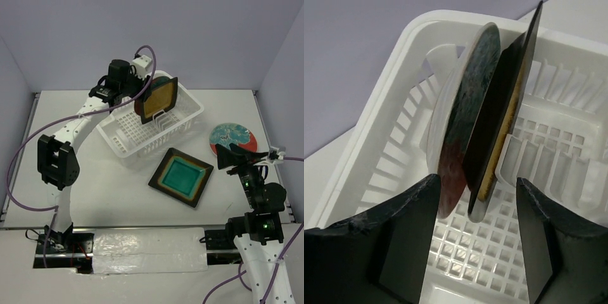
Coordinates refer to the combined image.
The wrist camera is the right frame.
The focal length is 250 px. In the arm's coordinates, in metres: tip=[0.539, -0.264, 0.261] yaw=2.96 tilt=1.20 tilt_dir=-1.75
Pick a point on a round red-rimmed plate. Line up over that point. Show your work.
Round red-rimmed plate: pixel (474, 88)
Going straight down, the gripper lands at: (485, 214)
Error right in the picture ≈ -0.005 m
Error up in the picture ≈ 0.083 m
Picture right, in the arm's axes = (cos(yaw), sin(yaw)) = (cos(2.96), sin(2.96)) = (-0.984, 0.181)
Picture up, in the arm's axes = (-sin(yaw), cos(yaw)) = (-0.181, -0.984)
Move = error right * picture right + error up * picture up = -0.005 * (-0.984, 0.181) + 0.083 * (-0.181, -0.984) = (-0.010, -0.083) m
Goal = tip + move = (0.539, -0.264) + (-0.010, -0.083) = (0.529, -0.347) m
Distance to move = sqrt((-0.010)^2 + (-0.083)^2) = 0.084 m
Lined up before moving (within 0.02 m)? 0.084 >= 0.02, so no
